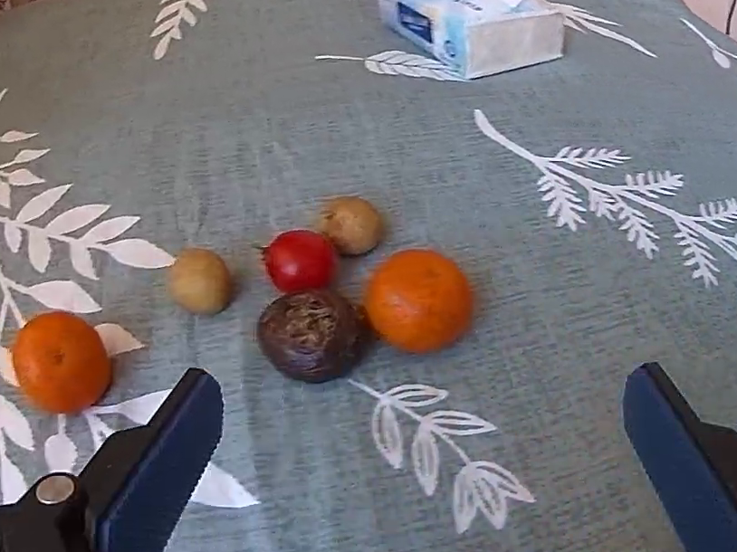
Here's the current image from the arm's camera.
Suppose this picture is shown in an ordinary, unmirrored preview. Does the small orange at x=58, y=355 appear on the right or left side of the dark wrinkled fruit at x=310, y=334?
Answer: left
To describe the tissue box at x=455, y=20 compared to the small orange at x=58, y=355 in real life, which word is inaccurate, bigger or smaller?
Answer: smaller
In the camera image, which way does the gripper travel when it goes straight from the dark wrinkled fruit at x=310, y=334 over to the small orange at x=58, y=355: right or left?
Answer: left
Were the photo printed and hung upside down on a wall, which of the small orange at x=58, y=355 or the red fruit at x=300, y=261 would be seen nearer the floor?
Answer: the red fruit
